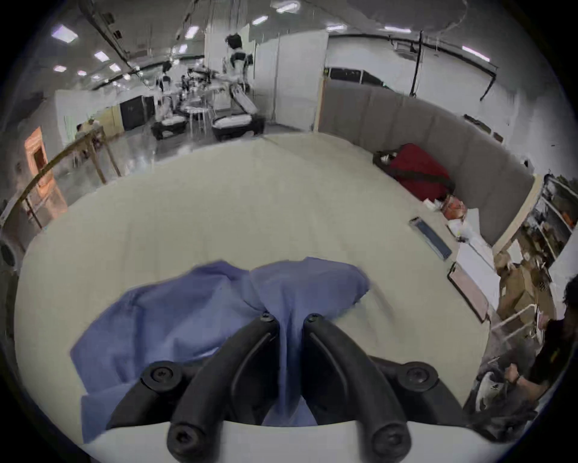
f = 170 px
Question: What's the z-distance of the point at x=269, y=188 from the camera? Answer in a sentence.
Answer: As far as I can tell, the point at x=269, y=188 is 0.422 m from the camera.

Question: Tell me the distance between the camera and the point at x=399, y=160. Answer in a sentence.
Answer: The z-distance from the camera to the point at x=399, y=160 is 0.523 m.

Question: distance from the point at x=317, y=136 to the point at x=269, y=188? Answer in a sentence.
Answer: The distance of the point at x=317, y=136 from the point at x=269, y=188 is about 0.614 m.

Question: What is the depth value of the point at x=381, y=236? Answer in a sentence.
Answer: The photo places the point at x=381, y=236 at a depth of 0.332 m.

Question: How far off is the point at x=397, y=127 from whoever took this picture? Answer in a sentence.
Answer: The point at x=397, y=127 appears at a camera distance of 0.538 m.

